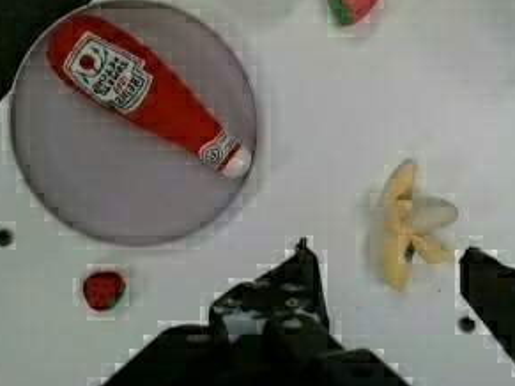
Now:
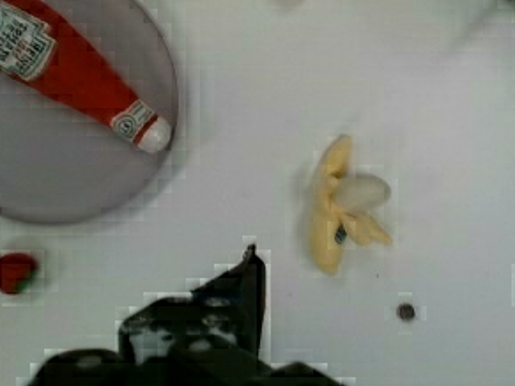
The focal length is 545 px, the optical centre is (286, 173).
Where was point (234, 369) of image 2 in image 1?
on the gripper
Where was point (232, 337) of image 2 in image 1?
on the gripper
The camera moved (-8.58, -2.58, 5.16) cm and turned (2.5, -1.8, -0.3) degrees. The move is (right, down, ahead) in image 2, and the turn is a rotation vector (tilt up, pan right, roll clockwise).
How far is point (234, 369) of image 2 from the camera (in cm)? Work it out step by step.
Same point in image 1: it moves with the camera, so can't triangulate
Estimated depth ≈ 9.3 cm
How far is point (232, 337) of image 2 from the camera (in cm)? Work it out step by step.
Same point in image 1: it moves with the camera, so can't triangulate
Estimated depth ≈ 10.8 cm
